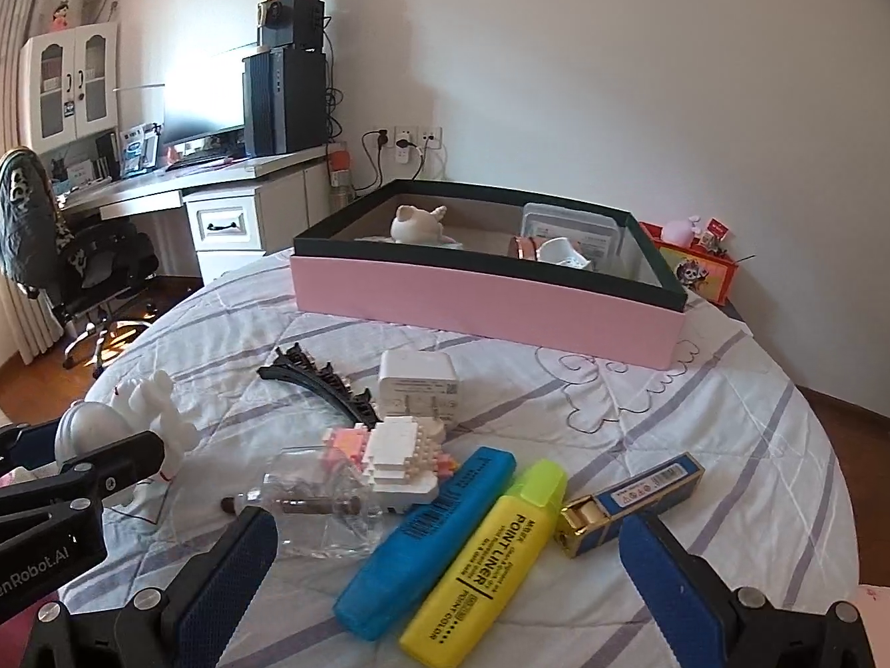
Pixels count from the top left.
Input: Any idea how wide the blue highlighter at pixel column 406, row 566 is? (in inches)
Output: around 0.9 inches
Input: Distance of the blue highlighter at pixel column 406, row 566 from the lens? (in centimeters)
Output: around 13.6 centimeters
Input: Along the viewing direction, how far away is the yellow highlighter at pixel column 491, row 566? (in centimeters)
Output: around 14.0 centimeters
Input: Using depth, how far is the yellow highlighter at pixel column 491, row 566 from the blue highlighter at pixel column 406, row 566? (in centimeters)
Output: around 3.1 centimeters
